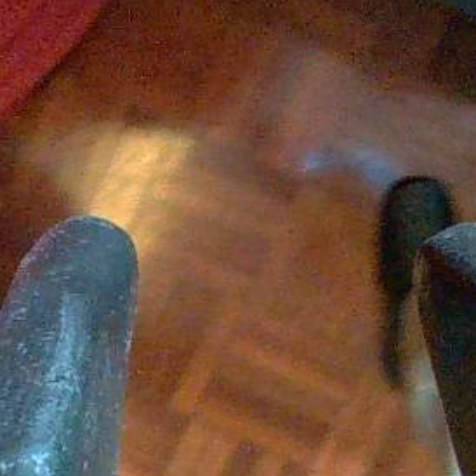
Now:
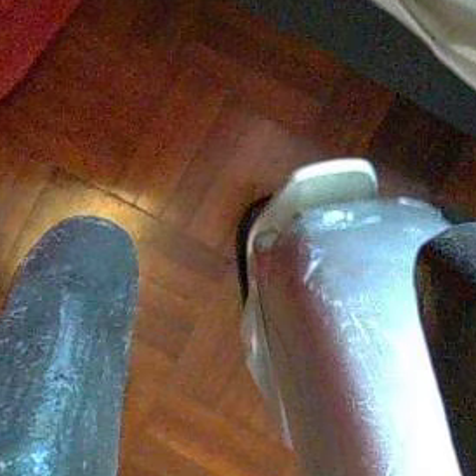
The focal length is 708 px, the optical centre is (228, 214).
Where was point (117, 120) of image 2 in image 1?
[183, 57]
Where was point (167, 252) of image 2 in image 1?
[239, 180]
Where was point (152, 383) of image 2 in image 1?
[232, 302]
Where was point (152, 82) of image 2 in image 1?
[214, 17]
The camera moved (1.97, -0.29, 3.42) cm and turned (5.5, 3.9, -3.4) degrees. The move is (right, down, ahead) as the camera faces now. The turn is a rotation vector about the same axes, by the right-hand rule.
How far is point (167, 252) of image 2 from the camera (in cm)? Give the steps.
In image 1: (239, 180)
Lens distortion: small
Without the rotation = (239, 180) rotated by (-5.5, -3.9, 3.4) degrees = (191, 247)
Parallax in x = 191 - 167 = 24 px
Pixels from centre = 191 - 228 = -37 px
Depth = (focal length · move right - pixels from centre · move ahead) / parallax = (708 · 1.97 - (-37) · 3.42) / 24 = (1394.76 - (-126.54)) / 24 = 1521.3 / 24 = 63.4 cm
